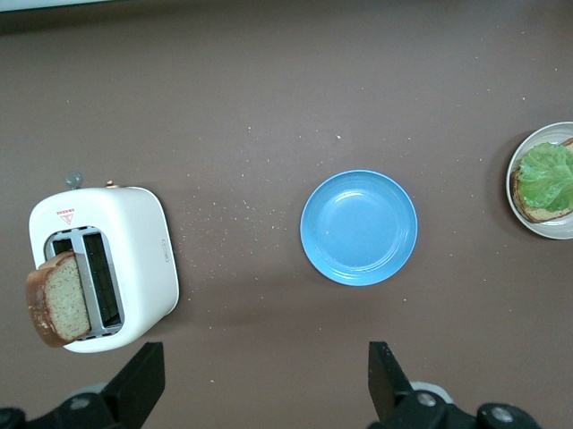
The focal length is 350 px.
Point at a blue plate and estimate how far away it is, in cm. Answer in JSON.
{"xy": [359, 222], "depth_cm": 60.1}
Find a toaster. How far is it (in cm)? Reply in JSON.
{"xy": [112, 225], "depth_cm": 45.2}
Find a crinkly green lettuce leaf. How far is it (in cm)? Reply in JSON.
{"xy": [546, 176], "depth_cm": 56.1}
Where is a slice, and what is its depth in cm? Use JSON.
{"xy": [55, 292], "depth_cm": 40.9}
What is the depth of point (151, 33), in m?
0.590
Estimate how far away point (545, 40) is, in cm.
58.4
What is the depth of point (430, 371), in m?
0.627
